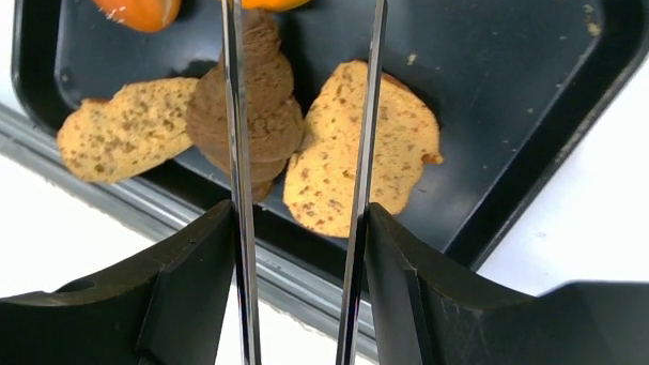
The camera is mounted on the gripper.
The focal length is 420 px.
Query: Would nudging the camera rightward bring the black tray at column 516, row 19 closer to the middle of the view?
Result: yes
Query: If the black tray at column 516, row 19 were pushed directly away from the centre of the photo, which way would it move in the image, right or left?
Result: right
